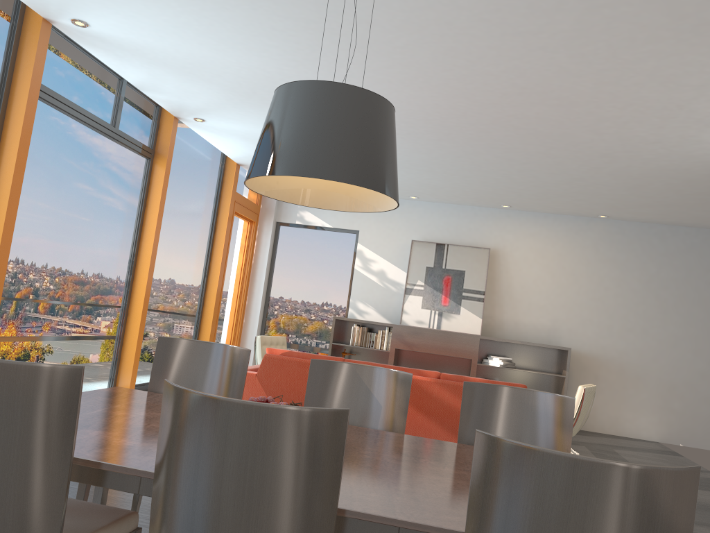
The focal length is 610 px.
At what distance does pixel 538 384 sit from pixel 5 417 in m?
8.42

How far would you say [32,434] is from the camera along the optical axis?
151cm

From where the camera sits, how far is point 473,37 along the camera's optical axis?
414 centimetres

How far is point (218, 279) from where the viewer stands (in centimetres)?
867

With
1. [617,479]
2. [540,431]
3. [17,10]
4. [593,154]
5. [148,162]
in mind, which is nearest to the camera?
[617,479]

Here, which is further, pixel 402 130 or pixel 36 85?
pixel 402 130

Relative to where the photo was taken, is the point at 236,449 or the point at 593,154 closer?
the point at 236,449

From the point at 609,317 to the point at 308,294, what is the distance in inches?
181

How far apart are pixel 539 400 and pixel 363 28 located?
2772mm

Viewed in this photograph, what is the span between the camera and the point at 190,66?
534cm

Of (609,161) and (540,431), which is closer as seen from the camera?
(540,431)

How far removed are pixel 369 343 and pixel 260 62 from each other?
16.5 feet

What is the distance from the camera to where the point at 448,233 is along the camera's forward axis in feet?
31.6

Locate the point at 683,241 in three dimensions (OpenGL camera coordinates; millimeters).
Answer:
(4834, 283, -9034)

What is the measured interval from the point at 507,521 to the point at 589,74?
3.94 metres

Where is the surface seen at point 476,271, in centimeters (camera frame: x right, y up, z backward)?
(184, -16, -930)

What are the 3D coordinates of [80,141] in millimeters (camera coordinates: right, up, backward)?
(-2524, 1102, -5658)

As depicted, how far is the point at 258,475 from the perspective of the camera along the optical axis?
1.36 meters

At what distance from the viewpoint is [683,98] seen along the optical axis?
4663mm

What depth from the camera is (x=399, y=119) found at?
19.6 ft

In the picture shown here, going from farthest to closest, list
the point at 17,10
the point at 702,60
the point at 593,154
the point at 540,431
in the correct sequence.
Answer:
the point at 593,154, the point at 17,10, the point at 702,60, the point at 540,431

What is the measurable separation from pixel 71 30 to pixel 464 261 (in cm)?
623

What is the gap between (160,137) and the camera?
22.7ft
